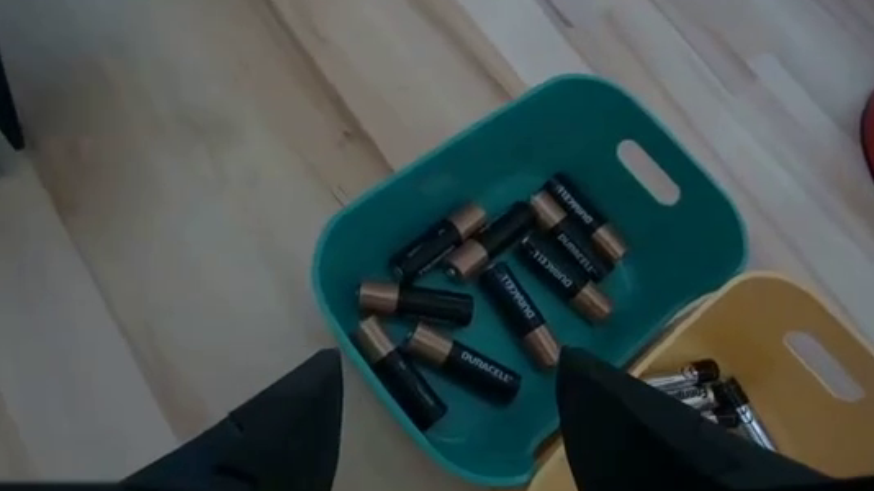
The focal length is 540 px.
From the wrist camera view, how far is the teal tray near (403, 225) from the fingertips? Reply in plain English. The distance from the fingertips to the teal tray near (403, 225) is 4.6 in.
How far should you strafe to line up with the yellow tray near (812, 424)? Reply in plain English. The TCP must translate sideways to align with the yellow tray near (812, 424), by 6.3 in right.
The yellow tray near (812, 424) relative to the end effector axis, up/down, as seen from the wrist camera? Reply in plain English. In the gripper's frame, the yellow tray near (812, 424) sits relative to its pointing line, up or down, at 3.0 in down.
The yellow tray near (812, 424): still ahead of the fingertips after they advance 6 in in the direction they face? Write 1 for yes and 0 for no. 0
